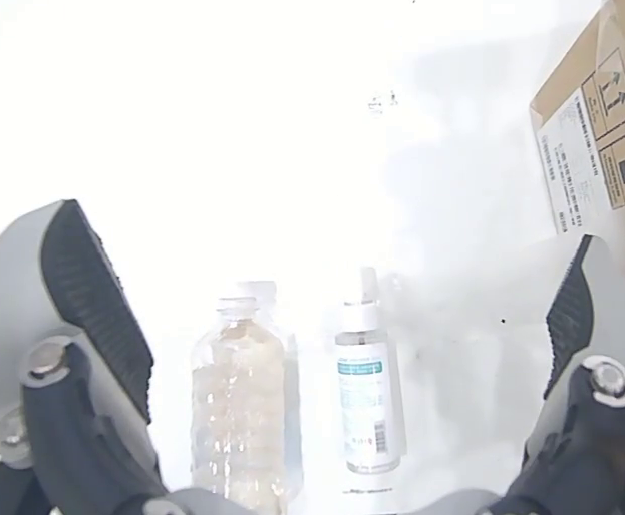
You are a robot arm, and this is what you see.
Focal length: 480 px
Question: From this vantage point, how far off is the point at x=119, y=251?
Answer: Close to 411 mm.

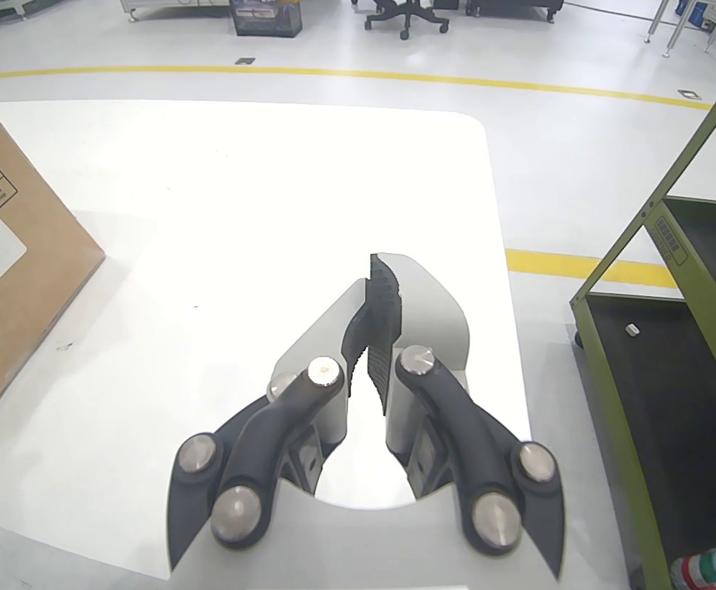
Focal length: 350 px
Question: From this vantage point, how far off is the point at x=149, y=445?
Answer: Close to 256 mm.

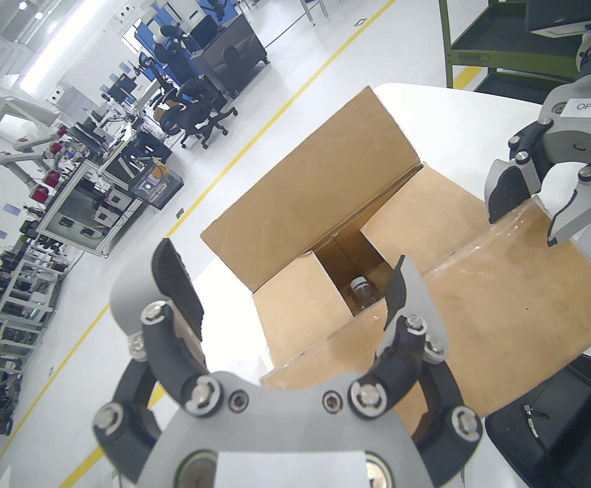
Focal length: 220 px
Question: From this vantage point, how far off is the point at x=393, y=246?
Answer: Close to 285 mm.

